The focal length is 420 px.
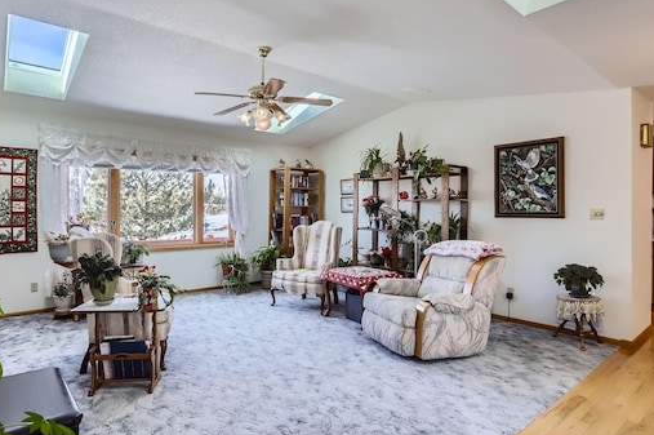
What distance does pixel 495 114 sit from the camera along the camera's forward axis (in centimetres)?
481

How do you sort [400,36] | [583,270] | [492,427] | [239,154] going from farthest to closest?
[239,154] > [583,270] > [400,36] > [492,427]

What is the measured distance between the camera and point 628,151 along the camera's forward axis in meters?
3.97

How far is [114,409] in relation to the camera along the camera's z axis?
8.37ft

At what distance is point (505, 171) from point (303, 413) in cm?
346

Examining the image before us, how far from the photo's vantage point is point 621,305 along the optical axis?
4.06m

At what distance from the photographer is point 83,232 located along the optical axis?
4.43 meters

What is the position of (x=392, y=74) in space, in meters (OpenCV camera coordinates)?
(0.63, -1.39, 4.03)

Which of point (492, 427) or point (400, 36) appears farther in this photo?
point (400, 36)

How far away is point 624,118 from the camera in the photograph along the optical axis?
397 cm

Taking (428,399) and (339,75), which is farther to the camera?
(339,75)

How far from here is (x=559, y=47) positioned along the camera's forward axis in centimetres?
310

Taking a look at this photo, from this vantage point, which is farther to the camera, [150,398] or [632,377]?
[632,377]

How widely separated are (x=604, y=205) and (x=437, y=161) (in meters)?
1.63

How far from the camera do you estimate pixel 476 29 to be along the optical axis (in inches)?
114

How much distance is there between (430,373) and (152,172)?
4371 mm

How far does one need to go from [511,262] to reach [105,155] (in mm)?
4973

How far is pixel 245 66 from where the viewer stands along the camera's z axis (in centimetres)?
395

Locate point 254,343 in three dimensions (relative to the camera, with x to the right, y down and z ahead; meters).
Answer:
(-0.67, 1.17, 3.84)

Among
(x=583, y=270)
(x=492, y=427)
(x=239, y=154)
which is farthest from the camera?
(x=239, y=154)

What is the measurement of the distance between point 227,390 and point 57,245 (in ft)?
9.35

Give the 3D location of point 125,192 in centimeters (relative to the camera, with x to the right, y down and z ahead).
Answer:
(-270, -33, 538)

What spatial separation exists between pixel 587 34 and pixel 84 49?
12.5 ft
